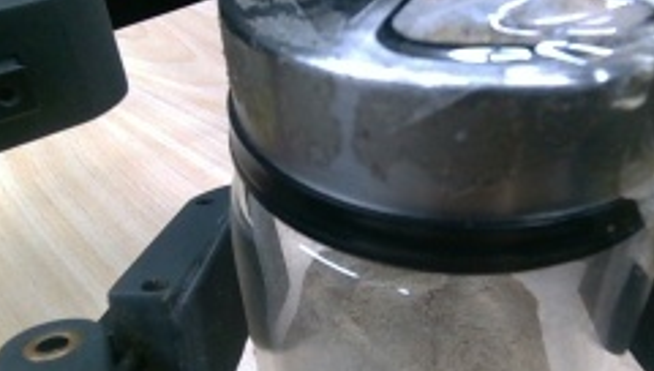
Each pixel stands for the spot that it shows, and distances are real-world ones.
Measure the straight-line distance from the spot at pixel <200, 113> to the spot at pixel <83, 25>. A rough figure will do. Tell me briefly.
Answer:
Straight line: 18 centimeters.
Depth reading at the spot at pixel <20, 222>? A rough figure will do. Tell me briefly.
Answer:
23 centimeters.
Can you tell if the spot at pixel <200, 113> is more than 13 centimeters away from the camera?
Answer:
yes
